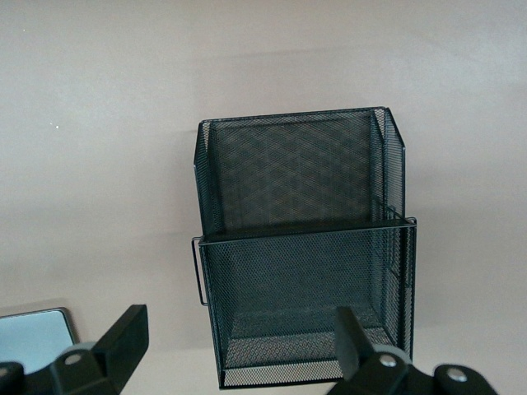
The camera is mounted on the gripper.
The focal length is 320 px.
In this image, the basket at [308, 234] sits on the gripper's right.
Only counting the approach direction, the basket at [308, 234] is forward of the fingertip plane by 18.7 cm.
